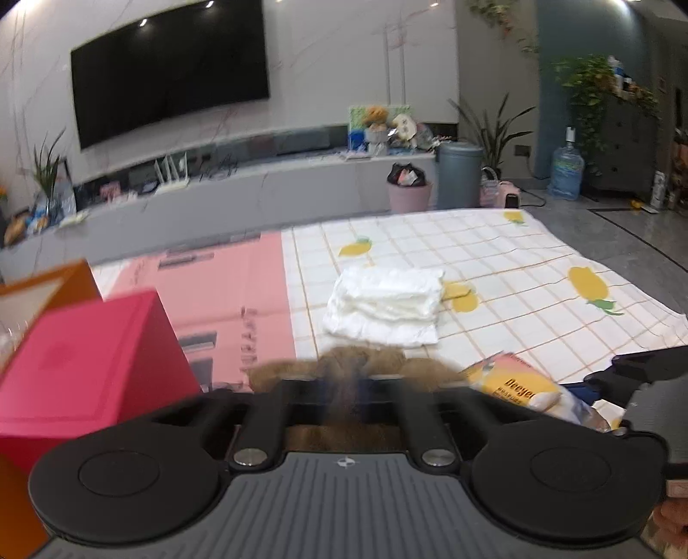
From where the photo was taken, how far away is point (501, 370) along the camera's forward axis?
0.226 meters

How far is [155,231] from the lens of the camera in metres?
1.532

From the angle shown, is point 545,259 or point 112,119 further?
point 112,119

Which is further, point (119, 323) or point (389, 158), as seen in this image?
point (389, 158)

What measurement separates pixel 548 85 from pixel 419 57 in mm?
1141

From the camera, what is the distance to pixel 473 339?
30.3cm

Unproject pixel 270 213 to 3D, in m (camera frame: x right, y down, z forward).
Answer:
(-0.399, -0.386, 1.653)

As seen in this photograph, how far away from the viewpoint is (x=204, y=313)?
362 millimetres

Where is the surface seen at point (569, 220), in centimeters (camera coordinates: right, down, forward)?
(144.4, -42.9, 170.1)

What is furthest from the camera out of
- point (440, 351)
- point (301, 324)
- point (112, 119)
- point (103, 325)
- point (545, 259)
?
point (112, 119)

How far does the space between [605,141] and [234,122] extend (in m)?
2.830

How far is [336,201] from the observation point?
5.577ft

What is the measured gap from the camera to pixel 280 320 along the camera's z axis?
34.8 cm

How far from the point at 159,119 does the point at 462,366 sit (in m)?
1.856

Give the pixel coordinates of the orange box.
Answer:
[42,284]

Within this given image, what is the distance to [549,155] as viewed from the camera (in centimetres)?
210.4

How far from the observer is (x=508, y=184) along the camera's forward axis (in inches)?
57.52

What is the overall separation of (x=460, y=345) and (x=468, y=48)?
7.150 ft
